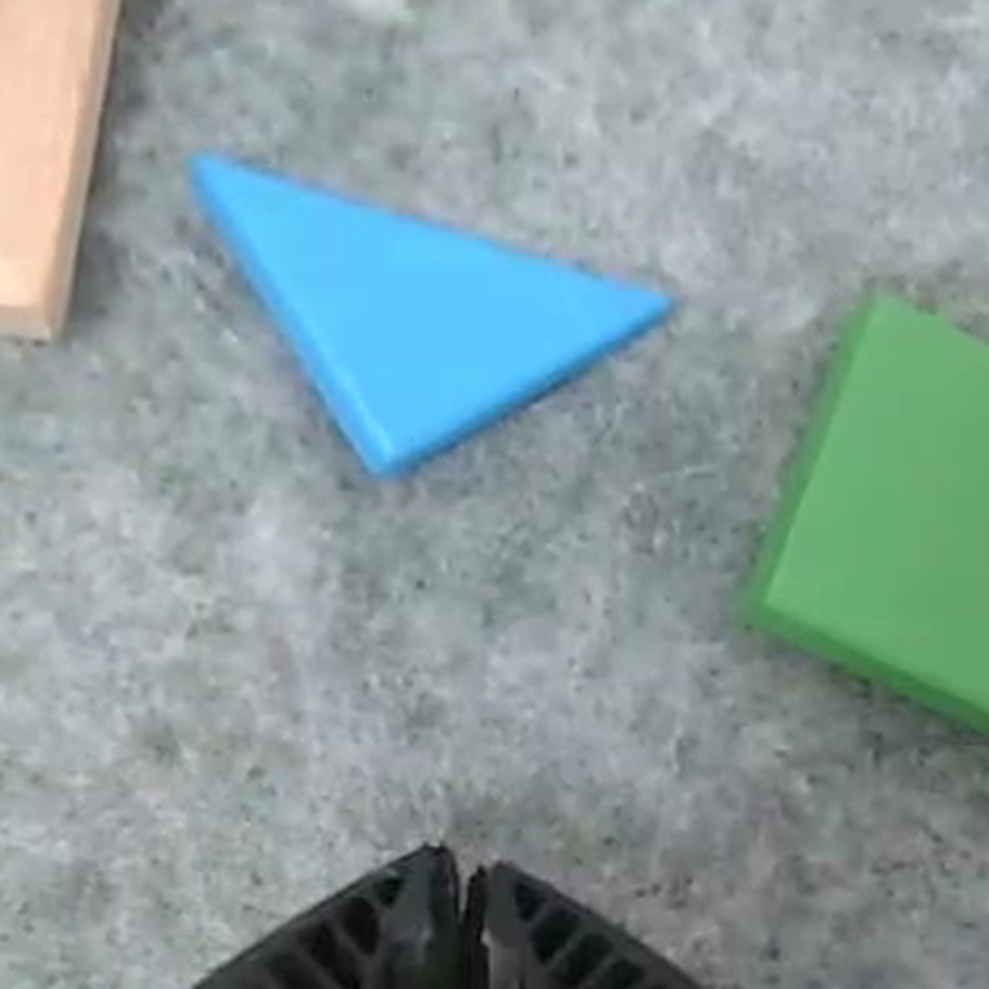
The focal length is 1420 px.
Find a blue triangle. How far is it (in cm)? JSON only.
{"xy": [418, 323], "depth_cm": 13.5}
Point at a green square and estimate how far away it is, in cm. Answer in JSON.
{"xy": [962, 516], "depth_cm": 14.3}
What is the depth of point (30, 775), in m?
0.132
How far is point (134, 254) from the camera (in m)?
0.139
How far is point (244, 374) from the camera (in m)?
0.140
